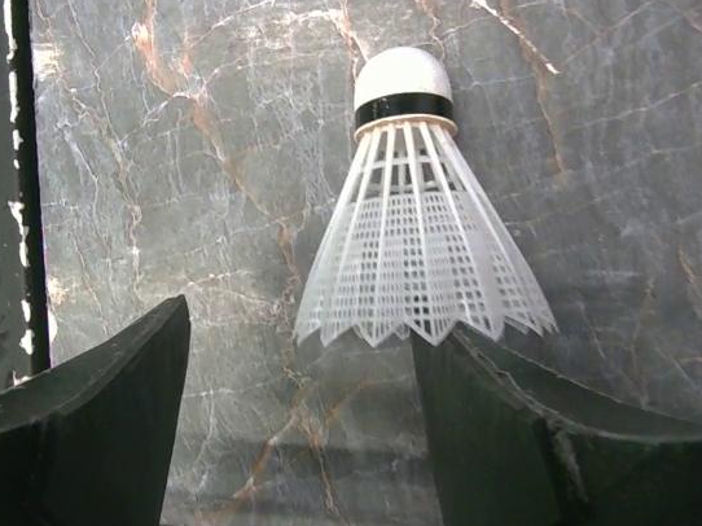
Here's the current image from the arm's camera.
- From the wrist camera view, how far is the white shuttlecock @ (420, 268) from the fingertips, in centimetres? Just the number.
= 3.6
